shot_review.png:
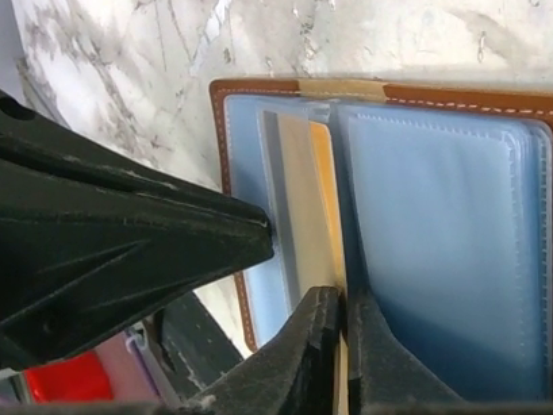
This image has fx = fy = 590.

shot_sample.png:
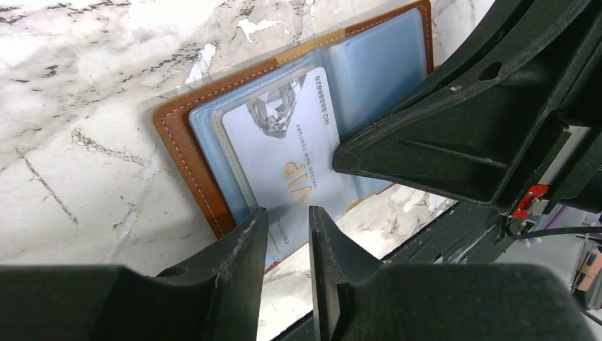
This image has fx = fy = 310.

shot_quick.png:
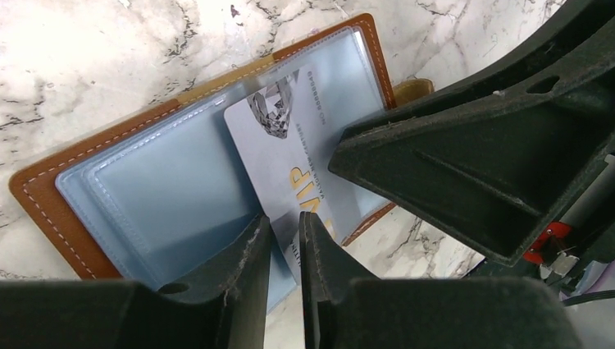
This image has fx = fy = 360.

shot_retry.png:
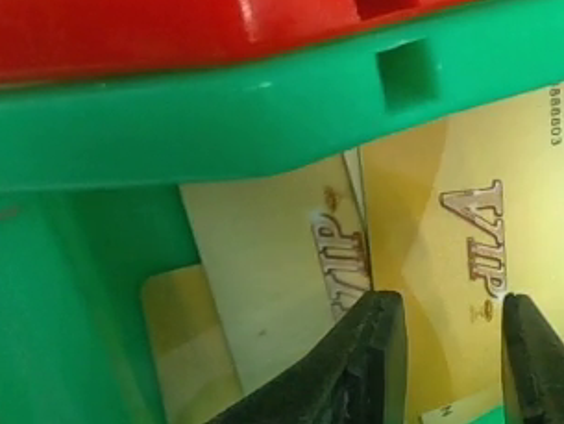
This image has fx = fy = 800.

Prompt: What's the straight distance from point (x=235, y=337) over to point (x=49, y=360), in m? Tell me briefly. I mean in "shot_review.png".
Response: The distance is about 0.110 meters.

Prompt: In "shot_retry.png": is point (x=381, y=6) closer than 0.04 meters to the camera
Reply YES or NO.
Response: NO.

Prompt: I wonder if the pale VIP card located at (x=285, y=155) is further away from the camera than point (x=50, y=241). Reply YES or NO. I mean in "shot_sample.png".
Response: YES.

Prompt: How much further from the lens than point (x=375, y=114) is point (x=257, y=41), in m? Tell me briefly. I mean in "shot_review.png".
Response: By about 0.055 meters.

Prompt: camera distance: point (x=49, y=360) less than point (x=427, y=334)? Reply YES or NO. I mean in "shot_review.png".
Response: NO.

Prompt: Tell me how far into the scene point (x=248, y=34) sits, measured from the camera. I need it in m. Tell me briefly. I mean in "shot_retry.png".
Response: Approximately 0.078 meters.

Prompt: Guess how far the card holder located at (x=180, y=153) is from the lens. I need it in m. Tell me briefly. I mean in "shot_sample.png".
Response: I'd estimate 0.122 meters.

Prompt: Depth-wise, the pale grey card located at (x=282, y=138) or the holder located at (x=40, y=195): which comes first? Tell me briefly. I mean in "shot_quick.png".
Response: Going with the holder.

